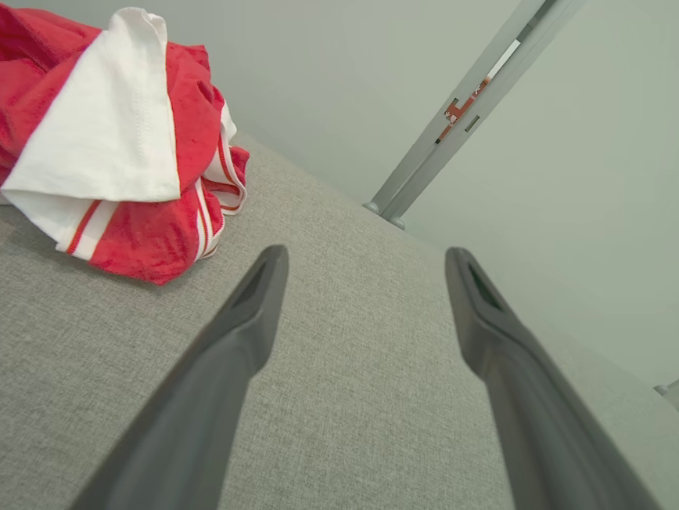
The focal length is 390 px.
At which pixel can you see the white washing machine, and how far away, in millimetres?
not in this picture

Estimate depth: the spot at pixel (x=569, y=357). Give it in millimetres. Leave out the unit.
480

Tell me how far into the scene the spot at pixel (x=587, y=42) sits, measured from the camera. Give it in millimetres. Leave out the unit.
587

